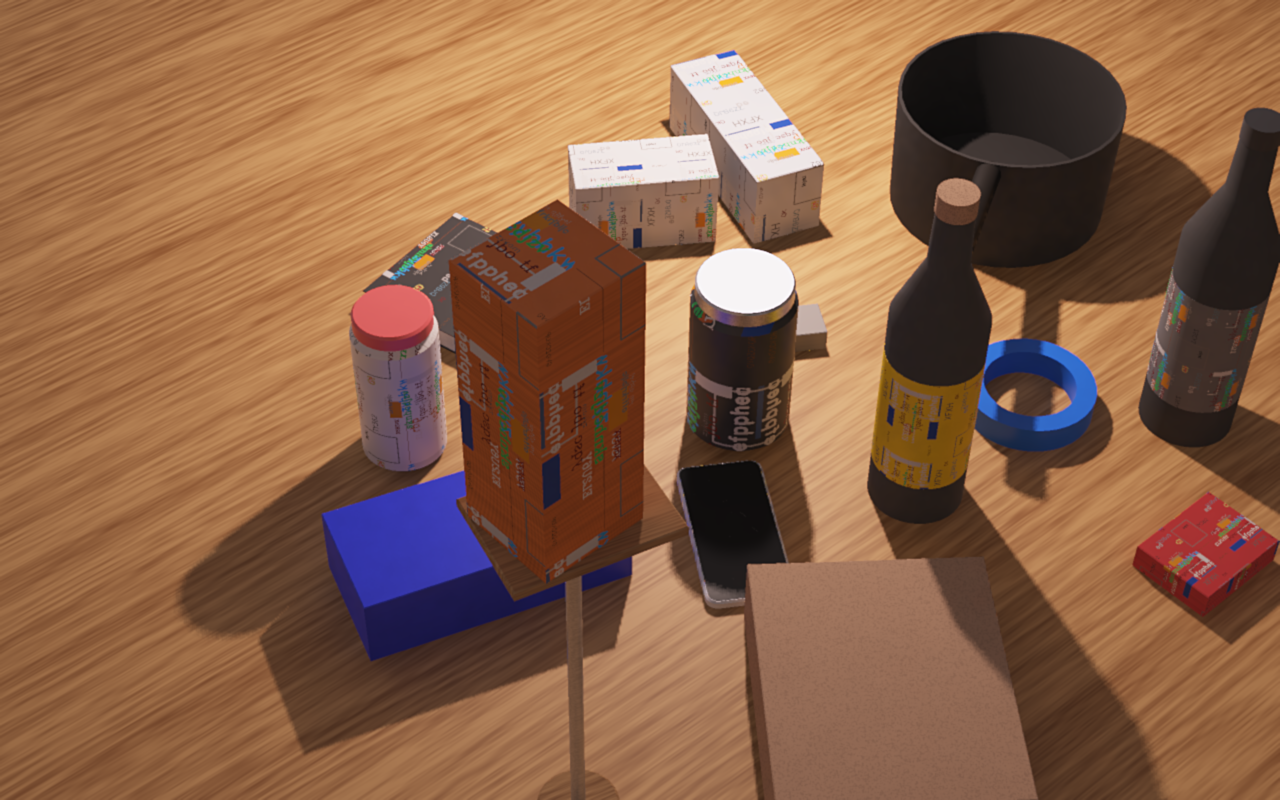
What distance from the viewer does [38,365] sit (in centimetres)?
174.3

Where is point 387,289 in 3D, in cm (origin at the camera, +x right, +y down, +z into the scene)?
(-19.4, -8.5, 159.4)

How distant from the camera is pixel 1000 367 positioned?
1736 mm

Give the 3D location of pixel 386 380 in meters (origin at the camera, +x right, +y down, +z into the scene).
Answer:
(-0.193, -0.015, 1.582)

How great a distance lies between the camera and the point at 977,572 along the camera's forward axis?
1510 millimetres

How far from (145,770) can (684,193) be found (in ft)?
2.260

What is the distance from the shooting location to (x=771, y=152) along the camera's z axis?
184.0 cm

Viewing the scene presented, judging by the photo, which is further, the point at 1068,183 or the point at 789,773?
the point at 1068,183

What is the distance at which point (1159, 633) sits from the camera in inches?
60.95

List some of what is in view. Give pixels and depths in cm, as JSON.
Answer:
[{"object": "bottle", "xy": [932, 371], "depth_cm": 150.9}, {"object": "phone", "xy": [729, 526], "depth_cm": 161.0}]

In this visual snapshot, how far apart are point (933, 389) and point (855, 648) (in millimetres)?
203

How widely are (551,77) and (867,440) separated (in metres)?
0.564

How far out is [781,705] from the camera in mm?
1423

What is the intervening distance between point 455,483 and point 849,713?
0.353 metres

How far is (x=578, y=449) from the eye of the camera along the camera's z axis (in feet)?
3.701

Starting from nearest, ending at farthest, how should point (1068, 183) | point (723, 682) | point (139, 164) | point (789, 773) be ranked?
point (789, 773)
point (723, 682)
point (1068, 183)
point (139, 164)

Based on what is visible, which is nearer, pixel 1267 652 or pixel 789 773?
pixel 789 773

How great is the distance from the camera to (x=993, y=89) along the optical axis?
194.0 cm
